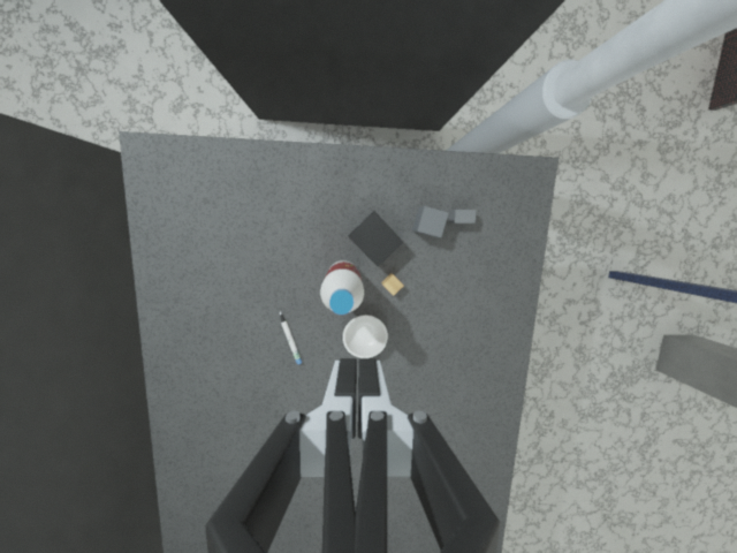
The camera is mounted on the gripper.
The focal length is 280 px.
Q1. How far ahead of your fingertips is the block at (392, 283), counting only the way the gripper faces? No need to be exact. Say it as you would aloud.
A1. Thirty-six centimetres.

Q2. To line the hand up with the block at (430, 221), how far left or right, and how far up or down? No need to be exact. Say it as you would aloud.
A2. Right twelve centimetres and up eight centimetres.

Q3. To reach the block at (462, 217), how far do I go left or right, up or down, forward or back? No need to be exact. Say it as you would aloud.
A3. Right eighteen centimetres, up nine centimetres and forward thirty-six centimetres.

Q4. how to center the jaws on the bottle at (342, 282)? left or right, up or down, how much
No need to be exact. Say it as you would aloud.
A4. Left two centimetres and up zero centimetres.

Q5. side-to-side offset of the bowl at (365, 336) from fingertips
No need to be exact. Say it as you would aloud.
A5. Right one centimetre.

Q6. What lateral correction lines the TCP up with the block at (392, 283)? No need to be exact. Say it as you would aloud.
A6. Right six centimetres.

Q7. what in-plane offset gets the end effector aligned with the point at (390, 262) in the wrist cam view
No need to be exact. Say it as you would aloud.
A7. Right six centimetres and up one centimetre.

